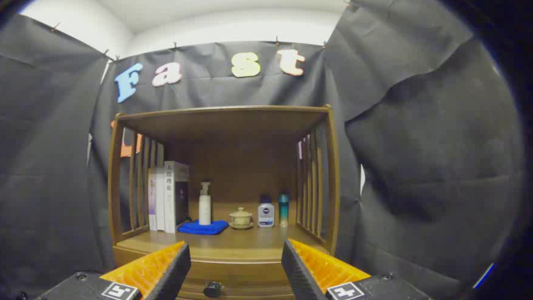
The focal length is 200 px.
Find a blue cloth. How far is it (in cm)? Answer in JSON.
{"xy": [191, 227], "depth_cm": 60.5}
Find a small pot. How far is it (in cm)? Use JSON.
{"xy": [240, 216], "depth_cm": 65.3}
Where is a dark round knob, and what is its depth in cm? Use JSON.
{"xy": [213, 288], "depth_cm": 32.4}
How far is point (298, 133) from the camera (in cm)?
60.6
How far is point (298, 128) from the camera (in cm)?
55.0
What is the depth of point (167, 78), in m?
1.23
